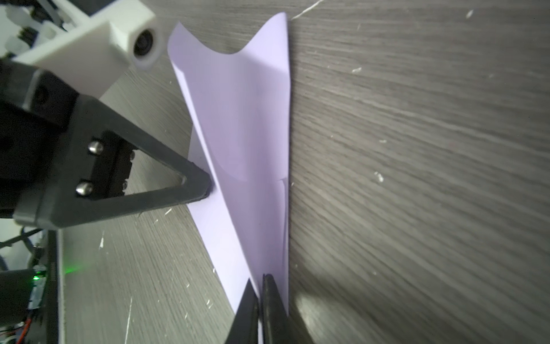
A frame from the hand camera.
| the spot at (163, 231) depth value | 15.9 centimetres. |
| the spot at (381, 217)/the spot at (284, 78) closer to camera | The spot at (381, 217). |
| the spot at (430, 201) distance from lens | 7.1 centimetres. |
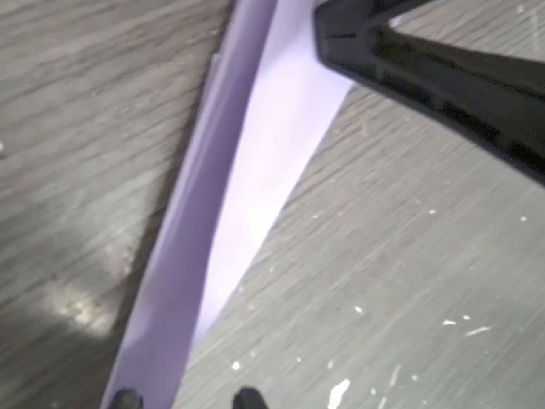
| the spot at (68, 366) depth value | 9.3 centimetres. |
| the spot at (468, 404)/the spot at (51, 103) closer to camera | The spot at (51, 103). |
| the spot at (41, 243) distance from lens | 8.3 centimetres. |
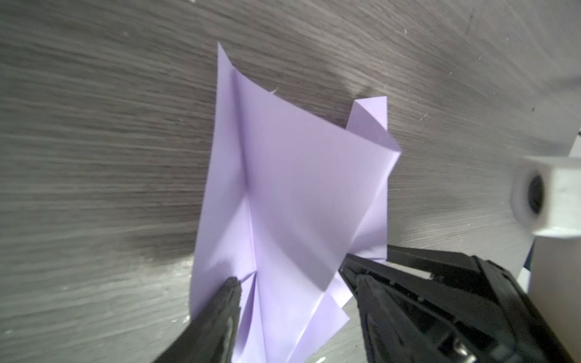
| the spot at (452, 191) depth value | 22.3 centimetres. |
| the spot at (335, 69)/the spot at (215, 343) closer to camera | The spot at (215, 343). |
| the spot at (140, 223) distance from lens | 9.2 centimetres. |
